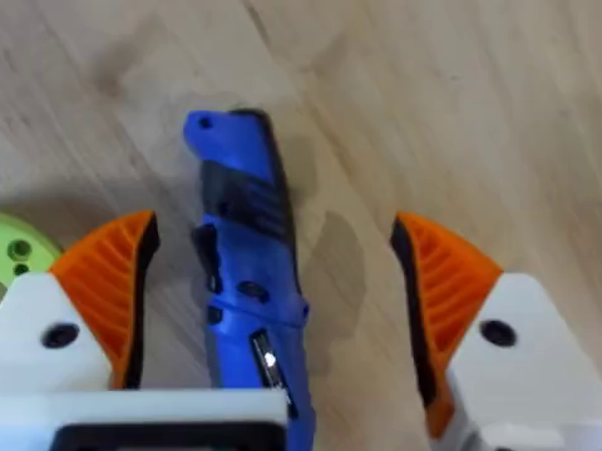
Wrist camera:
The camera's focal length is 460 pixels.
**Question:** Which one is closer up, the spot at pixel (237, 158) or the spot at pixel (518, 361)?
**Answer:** The spot at pixel (518, 361)

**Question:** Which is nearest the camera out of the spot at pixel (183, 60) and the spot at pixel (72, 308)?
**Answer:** The spot at pixel (72, 308)

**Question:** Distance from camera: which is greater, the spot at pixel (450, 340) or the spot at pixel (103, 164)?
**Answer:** The spot at pixel (103, 164)

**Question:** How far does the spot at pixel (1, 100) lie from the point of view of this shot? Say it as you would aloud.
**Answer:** Two hundred fifteen millimetres

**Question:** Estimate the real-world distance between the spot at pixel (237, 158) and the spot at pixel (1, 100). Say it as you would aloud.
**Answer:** One hundred nineteen millimetres

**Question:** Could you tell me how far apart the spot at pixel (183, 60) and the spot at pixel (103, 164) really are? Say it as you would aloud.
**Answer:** Seventy-four millimetres

